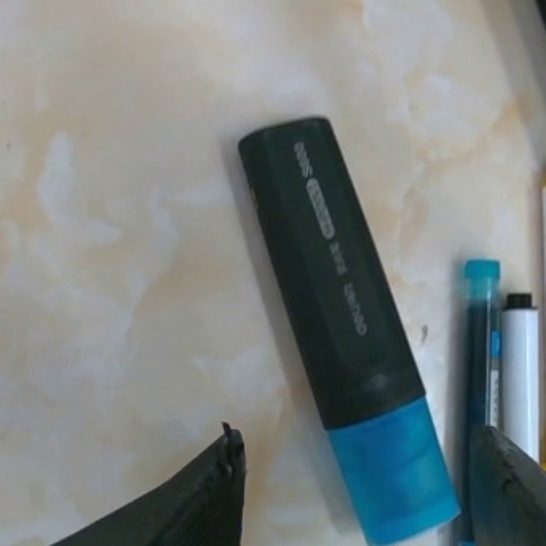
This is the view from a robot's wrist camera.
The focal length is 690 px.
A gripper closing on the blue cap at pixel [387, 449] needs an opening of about 2.5 cm.
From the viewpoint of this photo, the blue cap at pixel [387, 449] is 16.6 cm away.
